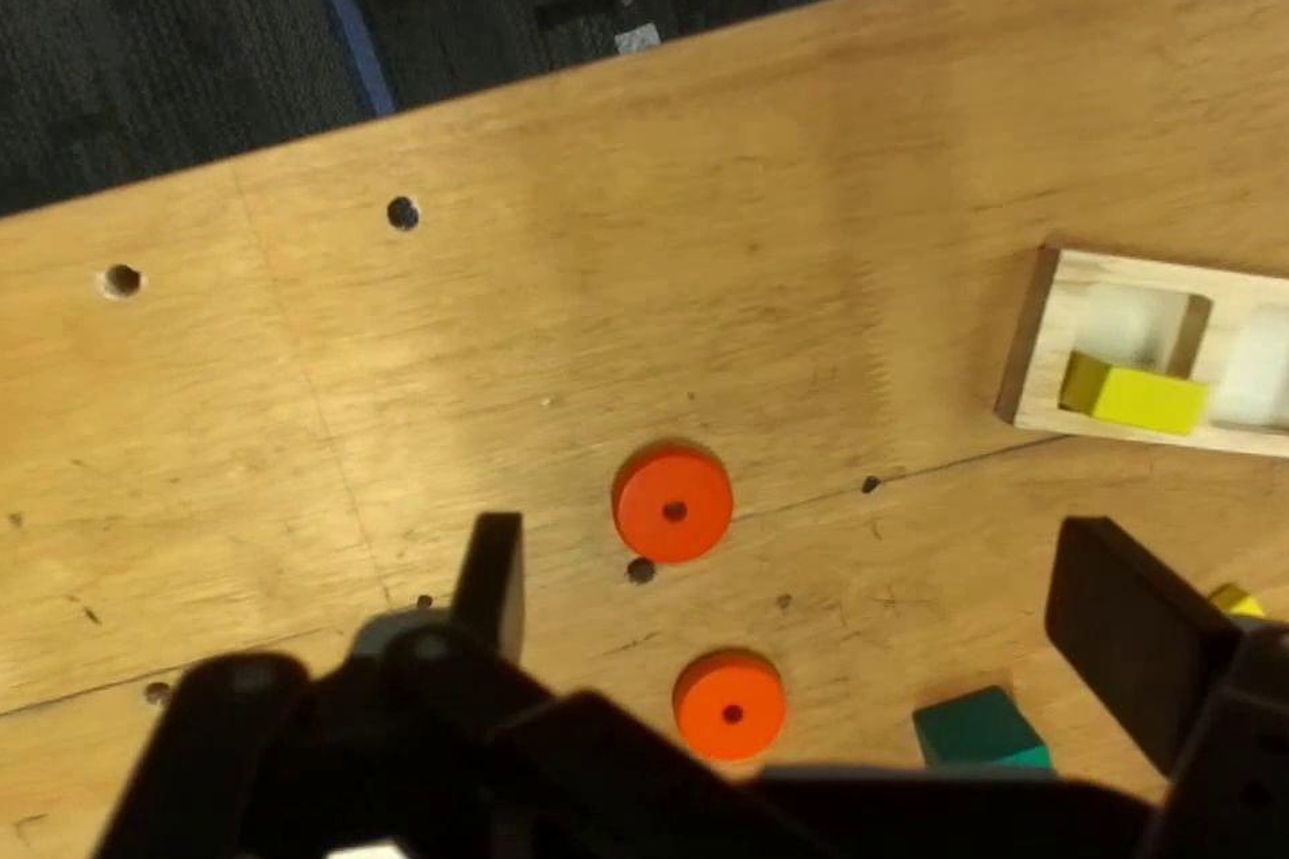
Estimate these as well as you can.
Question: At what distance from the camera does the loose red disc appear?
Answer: 30.0 cm

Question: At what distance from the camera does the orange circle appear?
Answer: 32.5 cm

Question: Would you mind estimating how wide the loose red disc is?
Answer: 3.7 cm

